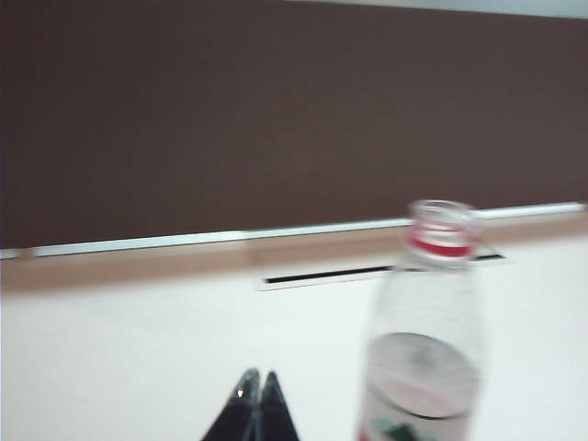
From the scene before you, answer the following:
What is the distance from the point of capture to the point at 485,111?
0.656 m

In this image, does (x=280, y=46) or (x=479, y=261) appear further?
(x=479, y=261)

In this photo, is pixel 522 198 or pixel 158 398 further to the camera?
pixel 522 198

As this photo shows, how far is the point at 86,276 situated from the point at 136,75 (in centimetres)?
27.2

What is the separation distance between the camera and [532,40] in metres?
0.620

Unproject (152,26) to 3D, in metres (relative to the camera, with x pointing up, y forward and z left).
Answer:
(0.229, 0.492, 0.175)

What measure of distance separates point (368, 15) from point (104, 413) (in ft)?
1.764

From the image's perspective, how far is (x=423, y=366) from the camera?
0.206 metres

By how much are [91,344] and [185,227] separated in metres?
0.228

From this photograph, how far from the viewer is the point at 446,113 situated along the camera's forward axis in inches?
25.22

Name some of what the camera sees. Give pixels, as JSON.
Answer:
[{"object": "uncapped mineral water bottle", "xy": [424, 367]}]

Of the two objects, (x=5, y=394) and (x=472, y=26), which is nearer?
(x=5, y=394)

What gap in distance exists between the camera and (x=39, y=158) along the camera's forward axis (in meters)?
0.532

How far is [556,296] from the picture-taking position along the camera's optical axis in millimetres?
549

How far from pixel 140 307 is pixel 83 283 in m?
0.104

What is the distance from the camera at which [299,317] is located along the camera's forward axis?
0.492m

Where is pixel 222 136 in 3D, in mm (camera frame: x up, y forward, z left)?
(117, 574, 109)

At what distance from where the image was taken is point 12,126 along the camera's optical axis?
1.661 feet
